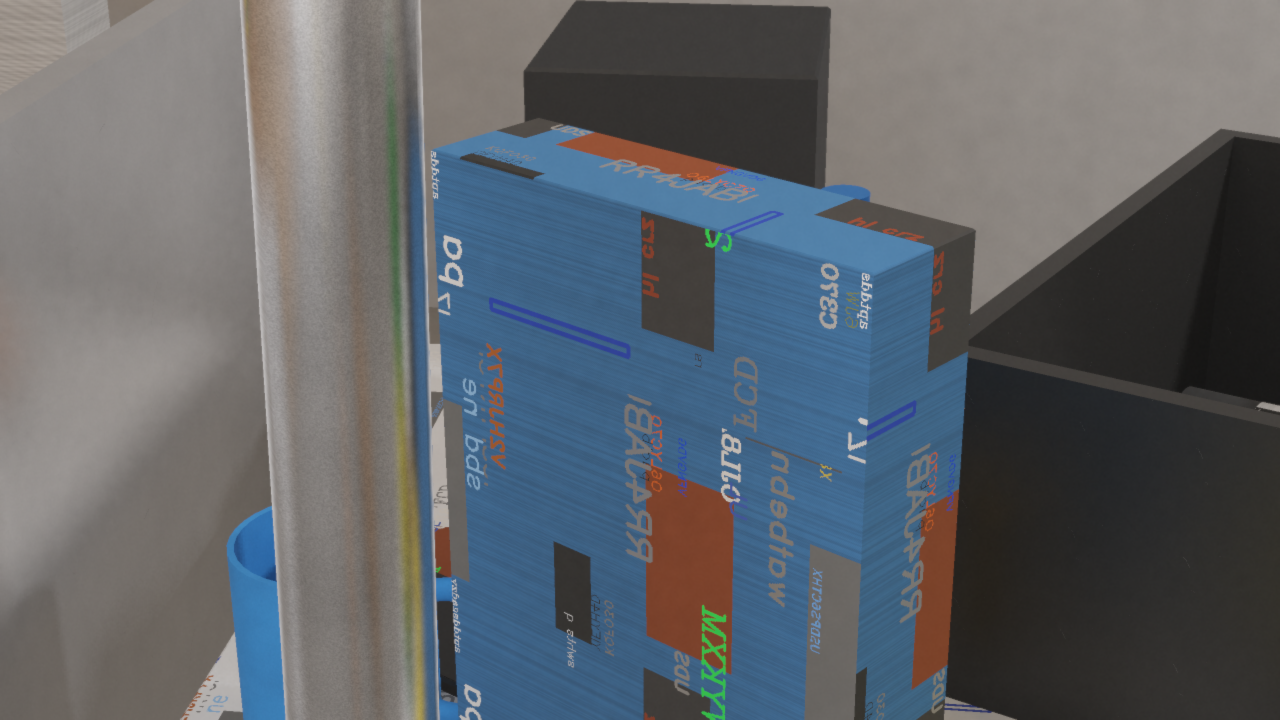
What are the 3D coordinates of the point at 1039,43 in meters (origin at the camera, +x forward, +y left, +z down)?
(3.140, -0.642, -0.509)

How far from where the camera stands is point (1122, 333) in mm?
1037

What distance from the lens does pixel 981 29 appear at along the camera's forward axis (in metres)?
3.148

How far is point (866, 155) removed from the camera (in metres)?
3.264

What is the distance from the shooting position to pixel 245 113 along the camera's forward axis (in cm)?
113.6

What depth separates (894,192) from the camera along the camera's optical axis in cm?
328.0

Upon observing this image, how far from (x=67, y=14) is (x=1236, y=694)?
1.492 metres

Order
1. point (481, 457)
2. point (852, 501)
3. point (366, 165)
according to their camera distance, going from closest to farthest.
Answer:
point (366, 165) → point (852, 501) → point (481, 457)

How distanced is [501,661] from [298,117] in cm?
35.0

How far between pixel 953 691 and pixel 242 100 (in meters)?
0.534

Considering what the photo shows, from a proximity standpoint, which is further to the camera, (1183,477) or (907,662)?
(1183,477)

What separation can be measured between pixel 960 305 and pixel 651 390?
0.111 metres

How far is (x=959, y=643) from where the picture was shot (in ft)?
2.912

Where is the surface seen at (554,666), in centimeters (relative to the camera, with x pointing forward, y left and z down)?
(75.5, 3.3, 11.8)

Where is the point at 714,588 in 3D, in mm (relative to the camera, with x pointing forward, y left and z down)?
(680, -26, 80)

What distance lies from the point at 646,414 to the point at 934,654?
0.131 meters

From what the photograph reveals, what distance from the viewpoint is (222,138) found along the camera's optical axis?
1.099 meters

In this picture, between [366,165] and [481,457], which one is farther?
[481,457]

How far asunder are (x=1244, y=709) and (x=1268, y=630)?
0.132 feet

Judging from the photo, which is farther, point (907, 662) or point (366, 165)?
point (907, 662)

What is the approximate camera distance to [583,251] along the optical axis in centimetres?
67.5

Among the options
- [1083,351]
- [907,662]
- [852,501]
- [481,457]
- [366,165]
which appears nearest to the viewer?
[366,165]

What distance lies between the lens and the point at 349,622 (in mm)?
534
